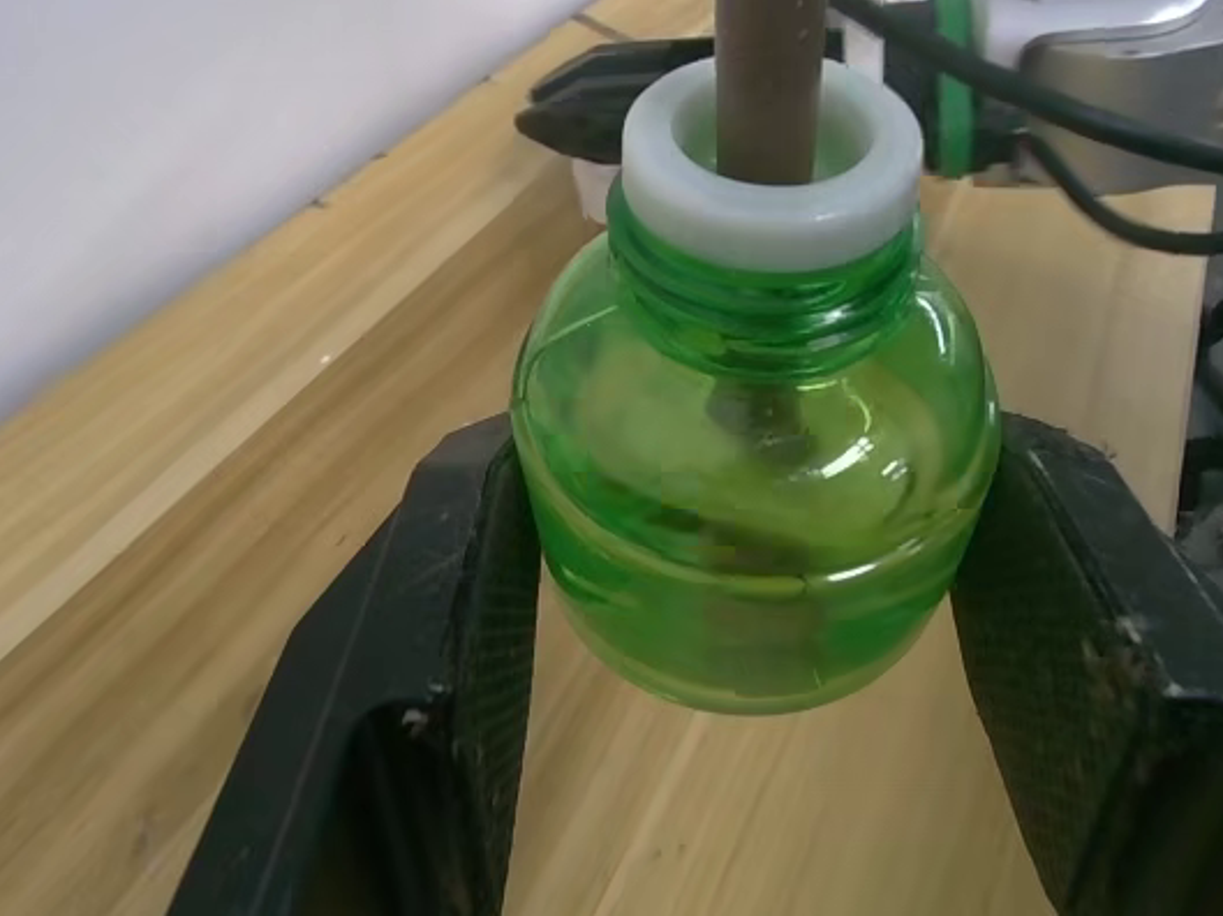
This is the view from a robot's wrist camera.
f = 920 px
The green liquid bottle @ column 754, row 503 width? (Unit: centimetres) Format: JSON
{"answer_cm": 3.9}

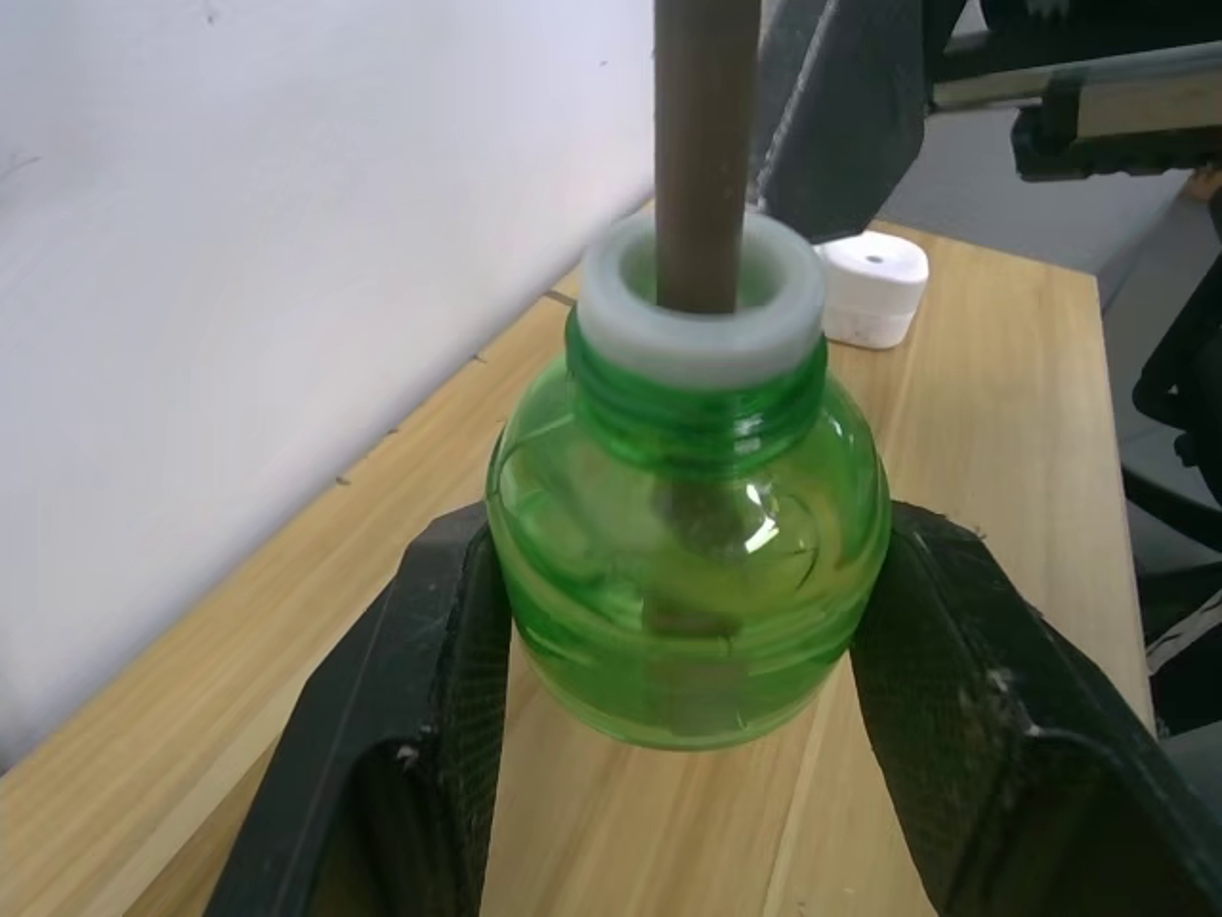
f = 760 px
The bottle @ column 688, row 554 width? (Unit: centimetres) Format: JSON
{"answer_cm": 3.9}

